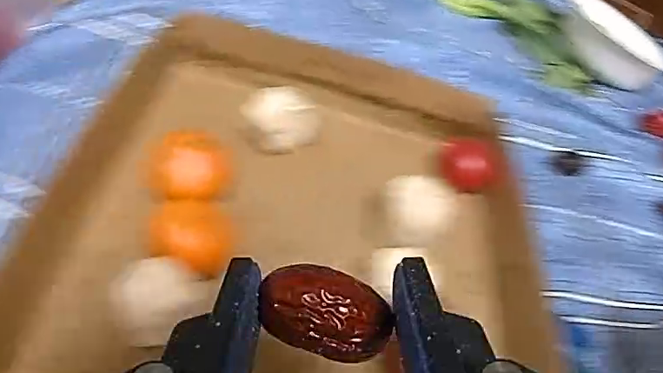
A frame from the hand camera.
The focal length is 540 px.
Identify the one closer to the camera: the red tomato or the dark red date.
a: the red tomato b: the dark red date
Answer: b
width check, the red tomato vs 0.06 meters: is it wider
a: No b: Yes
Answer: a
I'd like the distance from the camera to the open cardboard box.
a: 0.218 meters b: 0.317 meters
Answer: b
